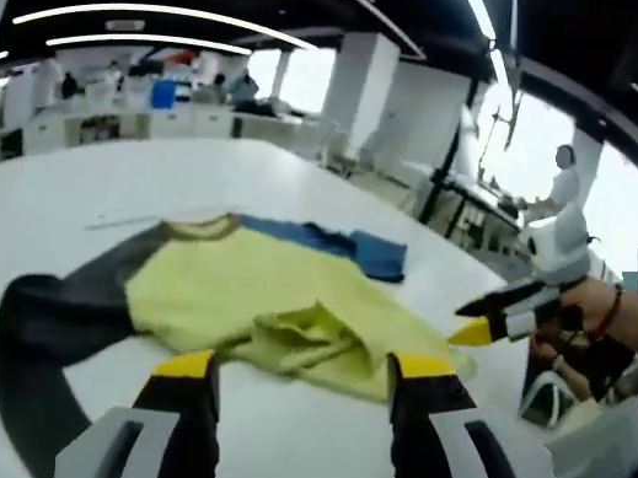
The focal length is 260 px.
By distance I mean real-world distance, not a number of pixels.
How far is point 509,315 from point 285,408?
8.93 inches

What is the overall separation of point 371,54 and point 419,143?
1.771 meters

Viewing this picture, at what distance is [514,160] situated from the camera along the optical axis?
224.7cm

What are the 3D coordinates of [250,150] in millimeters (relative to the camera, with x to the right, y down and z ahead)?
(-248, -326, 896)

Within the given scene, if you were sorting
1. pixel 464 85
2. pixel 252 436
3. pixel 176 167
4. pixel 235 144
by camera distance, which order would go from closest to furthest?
pixel 252 436, pixel 176 167, pixel 235 144, pixel 464 85

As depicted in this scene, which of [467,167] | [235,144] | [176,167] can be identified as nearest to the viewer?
[176,167]

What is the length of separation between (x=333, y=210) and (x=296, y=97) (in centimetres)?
547.7

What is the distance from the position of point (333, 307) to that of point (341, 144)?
351.1cm

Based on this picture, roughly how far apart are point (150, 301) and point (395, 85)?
17.613 feet

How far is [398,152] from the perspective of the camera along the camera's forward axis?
14.910ft

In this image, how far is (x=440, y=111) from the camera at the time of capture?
3851mm

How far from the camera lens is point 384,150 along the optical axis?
15.548 feet

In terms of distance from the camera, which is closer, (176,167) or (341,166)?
(176,167)

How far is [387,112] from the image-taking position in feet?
14.848

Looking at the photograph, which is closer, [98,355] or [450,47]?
[98,355]

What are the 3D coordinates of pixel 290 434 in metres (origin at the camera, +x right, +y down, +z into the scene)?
(-0.019, 0.151, 0.160)

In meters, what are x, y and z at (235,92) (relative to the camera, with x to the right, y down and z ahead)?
(-1.475, -2.679, 4.052)

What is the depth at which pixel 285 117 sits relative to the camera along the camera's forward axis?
2.786 m

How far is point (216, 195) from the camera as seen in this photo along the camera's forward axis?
0.487m

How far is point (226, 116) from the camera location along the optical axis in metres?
2.127

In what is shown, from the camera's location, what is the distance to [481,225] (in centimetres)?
197.5

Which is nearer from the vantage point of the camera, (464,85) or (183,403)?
(183,403)

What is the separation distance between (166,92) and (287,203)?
2.062 m
